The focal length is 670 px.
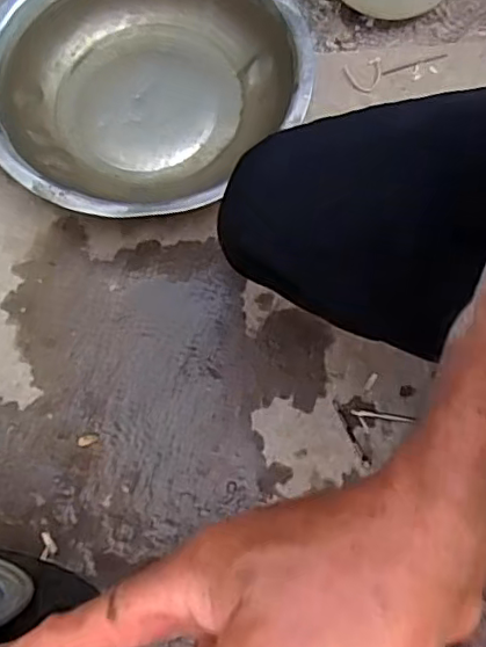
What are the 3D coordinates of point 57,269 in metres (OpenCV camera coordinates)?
(-0.209, -0.063, 0.745)

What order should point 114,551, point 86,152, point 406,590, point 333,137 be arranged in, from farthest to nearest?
1. point 86,152
2. point 114,551
3. point 333,137
4. point 406,590

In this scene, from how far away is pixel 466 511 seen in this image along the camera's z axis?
215 mm

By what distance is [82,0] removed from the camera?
77.6cm

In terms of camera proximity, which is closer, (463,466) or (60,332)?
(463,466)

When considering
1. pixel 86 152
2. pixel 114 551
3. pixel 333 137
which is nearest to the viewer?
pixel 333 137

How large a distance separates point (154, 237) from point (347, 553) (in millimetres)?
579

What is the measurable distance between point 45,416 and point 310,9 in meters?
0.610

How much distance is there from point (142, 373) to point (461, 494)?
0.528 metres

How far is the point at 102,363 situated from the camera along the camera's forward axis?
71.7 centimetres

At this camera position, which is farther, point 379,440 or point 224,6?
point 224,6

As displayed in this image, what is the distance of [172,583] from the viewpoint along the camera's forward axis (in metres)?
0.242

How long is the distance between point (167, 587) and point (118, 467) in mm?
463

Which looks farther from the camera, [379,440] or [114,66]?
[114,66]

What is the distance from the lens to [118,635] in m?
0.248

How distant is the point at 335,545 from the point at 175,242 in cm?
56.9

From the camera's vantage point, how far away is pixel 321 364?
716 millimetres

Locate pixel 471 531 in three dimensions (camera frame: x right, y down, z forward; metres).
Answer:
(0.070, 0.062, 0.216)

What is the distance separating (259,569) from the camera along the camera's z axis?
0.219m

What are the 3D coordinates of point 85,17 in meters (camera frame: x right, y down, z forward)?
(-0.197, -0.380, 0.783)

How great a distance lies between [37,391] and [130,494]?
14.4cm

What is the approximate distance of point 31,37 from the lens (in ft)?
2.507

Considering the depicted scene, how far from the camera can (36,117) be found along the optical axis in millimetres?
754
